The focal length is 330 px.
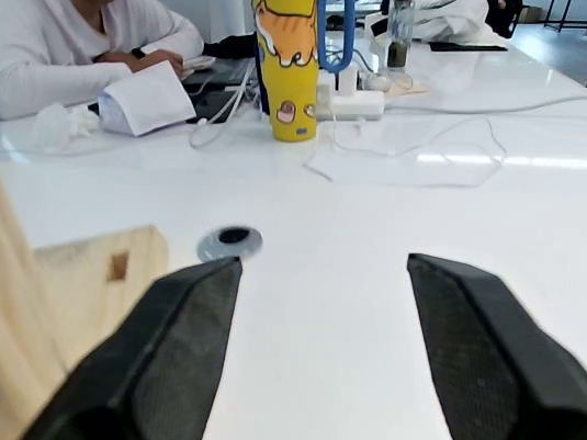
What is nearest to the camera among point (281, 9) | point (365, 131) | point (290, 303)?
point (290, 303)

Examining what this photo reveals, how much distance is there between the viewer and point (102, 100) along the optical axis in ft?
1.943

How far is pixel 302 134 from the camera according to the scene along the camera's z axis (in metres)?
0.519

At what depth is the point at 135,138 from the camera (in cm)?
58.0

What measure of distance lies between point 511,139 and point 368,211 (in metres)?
0.291

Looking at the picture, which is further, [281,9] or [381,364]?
[281,9]

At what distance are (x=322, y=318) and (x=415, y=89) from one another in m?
0.672

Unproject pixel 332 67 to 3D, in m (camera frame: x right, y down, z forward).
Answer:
(0.057, -0.216, 0.498)

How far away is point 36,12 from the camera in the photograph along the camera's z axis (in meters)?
0.805

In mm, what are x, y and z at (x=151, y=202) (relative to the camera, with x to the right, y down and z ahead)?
(-160, -19, 392)

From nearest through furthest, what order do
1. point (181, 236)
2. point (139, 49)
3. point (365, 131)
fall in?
point (181, 236)
point (365, 131)
point (139, 49)

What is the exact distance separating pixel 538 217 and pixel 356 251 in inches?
7.25

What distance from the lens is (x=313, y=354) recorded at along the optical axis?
0.649 feet

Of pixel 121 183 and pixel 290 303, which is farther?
pixel 121 183

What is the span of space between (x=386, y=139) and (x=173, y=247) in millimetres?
349

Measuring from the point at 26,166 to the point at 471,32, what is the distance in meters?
1.308

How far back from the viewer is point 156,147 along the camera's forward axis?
0.544m

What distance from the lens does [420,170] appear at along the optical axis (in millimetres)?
414

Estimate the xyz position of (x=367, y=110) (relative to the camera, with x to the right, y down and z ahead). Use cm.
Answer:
(12.6, -18.5, 58.2)

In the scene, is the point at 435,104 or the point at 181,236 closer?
the point at 181,236

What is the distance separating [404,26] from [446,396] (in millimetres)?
1005

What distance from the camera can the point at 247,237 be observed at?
0.310 meters

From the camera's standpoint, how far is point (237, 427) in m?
0.163
